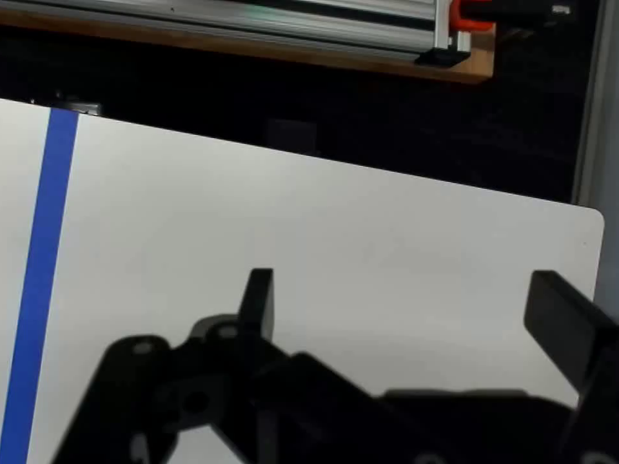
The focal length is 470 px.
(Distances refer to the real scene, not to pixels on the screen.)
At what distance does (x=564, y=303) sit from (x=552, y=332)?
12 mm

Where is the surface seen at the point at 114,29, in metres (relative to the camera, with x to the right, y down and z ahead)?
(-0.207, -0.215, 0.503)

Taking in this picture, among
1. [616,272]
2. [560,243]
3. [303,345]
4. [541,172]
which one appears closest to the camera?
[303,345]

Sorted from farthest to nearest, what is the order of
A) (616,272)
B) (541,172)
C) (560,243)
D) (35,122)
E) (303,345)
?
(541,172)
(616,272)
(560,243)
(303,345)
(35,122)

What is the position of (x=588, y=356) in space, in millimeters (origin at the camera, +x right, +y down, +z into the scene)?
(74, 33, 125)

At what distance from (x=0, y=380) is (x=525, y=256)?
54.7 cm

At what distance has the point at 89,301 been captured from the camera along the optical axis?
43.5cm

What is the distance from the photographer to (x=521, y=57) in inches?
57.54

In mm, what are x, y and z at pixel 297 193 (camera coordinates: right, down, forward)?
(-12, -39, 477)

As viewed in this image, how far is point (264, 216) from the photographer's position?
18.50 inches

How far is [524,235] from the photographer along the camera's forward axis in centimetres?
54.2

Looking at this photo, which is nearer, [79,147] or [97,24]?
[79,147]

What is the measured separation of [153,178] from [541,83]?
1.42 m

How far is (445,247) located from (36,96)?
43.62 inches

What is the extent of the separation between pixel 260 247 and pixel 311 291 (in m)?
0.07

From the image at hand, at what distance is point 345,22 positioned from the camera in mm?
505

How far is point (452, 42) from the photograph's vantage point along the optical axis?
0.53 metres

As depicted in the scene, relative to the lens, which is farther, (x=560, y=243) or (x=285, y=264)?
(x=560, y=243)

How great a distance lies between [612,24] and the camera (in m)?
0.97

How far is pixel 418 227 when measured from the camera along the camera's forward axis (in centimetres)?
51.1

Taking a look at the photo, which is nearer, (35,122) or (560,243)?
(35,122)

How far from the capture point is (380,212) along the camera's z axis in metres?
0.50

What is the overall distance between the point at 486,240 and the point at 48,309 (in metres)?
0.45
